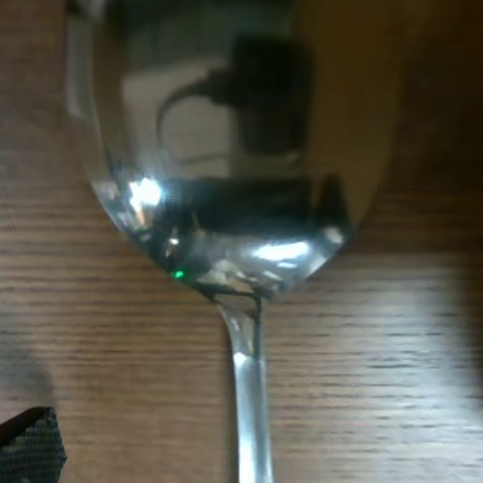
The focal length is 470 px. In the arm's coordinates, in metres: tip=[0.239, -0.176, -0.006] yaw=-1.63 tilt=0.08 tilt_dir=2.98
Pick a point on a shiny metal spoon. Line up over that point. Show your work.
Shiny metal spoon: at (208, 92)
Going straight down, the gripper lands at: (279, 410)
Offset right in the image ≈ -0.010 m
Offset up in the image ≈ 0.066 m
Image right, in the arm's axes = (cos(yaw), sin(yaw)) = (cos(-1.63), sin(-1.63)) = (-0.059, -0.998)
Image up, in the arm's axes = (-sin(yaw), cos(yaw)) = (0.998, -0.059)
Move = offset right × image right + offset up × image up = -0.010 × (-0.059, -0.998) + 0.066 × (0.998, -0.059) = (0.066, 0.006) m
Target = tip + move = (0.239, -0.176) + (0.066, 0.006) = (0.305, -0.170) m
Distance to move = √(0.066² + 0.006²) = 0.066 m
Lined up before the move (within 0.02 m)? 0.066 ≥ 0.02, so no
